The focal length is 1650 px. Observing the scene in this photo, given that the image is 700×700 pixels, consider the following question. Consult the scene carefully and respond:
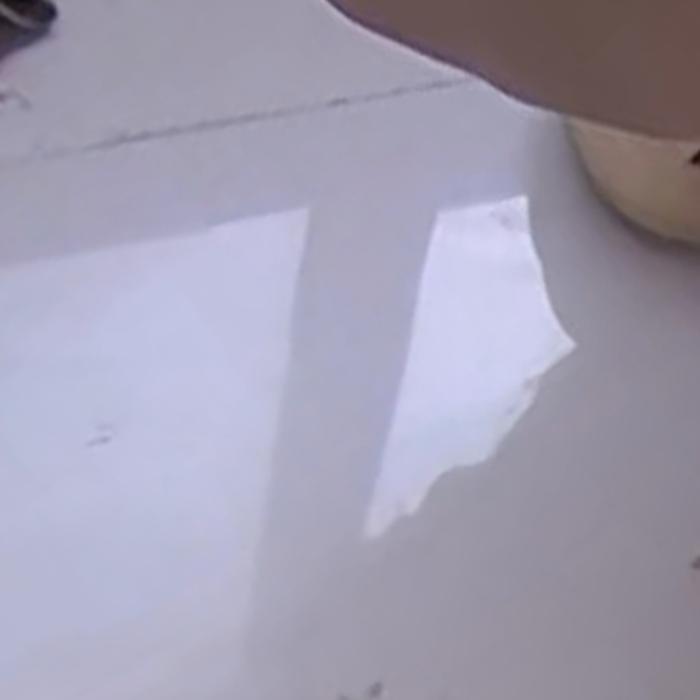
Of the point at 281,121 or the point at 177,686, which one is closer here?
the point at 177,686

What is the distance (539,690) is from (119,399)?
0.448 ft

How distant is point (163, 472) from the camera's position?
1.444 ft

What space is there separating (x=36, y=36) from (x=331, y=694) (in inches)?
9.48

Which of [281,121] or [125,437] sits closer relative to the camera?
[125,437]

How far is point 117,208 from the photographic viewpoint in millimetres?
497

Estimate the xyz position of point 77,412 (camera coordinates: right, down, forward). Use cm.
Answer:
(-7.4, 1.7, 44.7)

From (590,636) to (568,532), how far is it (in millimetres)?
30

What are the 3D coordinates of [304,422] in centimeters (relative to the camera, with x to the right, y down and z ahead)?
(-1.3, 2.0, 45.9)

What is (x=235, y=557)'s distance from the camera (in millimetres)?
427

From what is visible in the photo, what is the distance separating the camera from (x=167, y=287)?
19.18 inches

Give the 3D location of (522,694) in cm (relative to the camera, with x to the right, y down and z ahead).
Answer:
(4.2, 8.5, 41.2)

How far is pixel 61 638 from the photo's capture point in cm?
40.9

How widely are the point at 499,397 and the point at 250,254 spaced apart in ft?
0.279

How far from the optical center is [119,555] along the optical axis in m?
0.425

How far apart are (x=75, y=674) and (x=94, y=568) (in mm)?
30

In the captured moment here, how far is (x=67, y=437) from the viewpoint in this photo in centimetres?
44.4

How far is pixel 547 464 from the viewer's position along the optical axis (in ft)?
1.506

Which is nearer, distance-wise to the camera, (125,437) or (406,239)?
(125,437)

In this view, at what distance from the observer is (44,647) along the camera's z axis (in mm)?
406

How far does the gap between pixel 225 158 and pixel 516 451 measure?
132 mm
